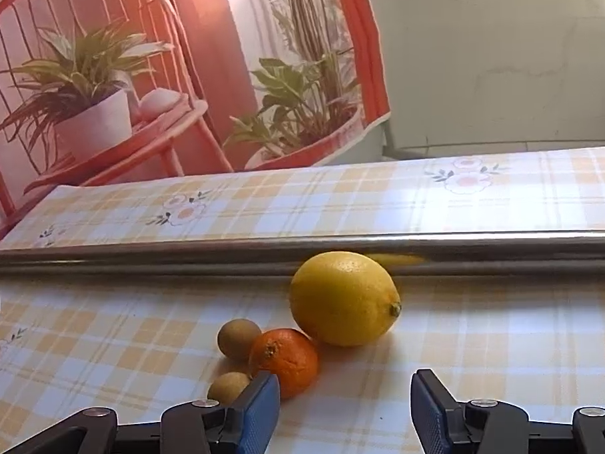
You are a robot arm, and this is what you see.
(1) is the yellow-green fruit at (342, 296) thinner than 5 in across
Solution: yes
(2) Distance of the yellow-green fruit at (342, 296) relative to the tangerine at (286, 353) in inches?
Solution: 1.7
(3) How far into the scene is the yellow-green fruit at (342, 296), counting from the camera in inches?
Solution: 10.4
